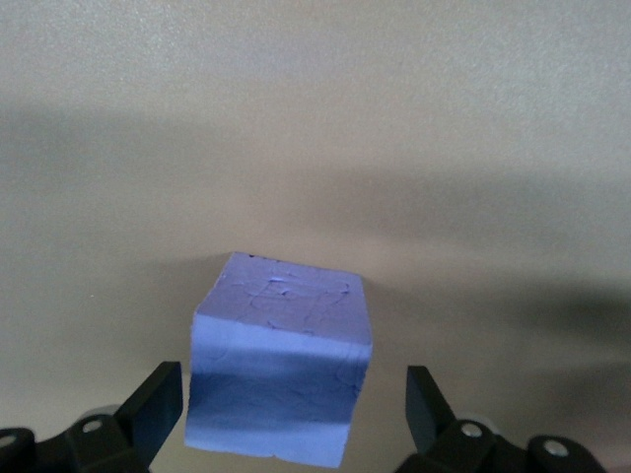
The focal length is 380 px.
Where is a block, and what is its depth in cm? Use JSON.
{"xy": [281, 339], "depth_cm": 13.0}
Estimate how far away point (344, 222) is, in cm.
17.6
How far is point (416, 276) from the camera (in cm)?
18.5
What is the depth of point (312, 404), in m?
0.14
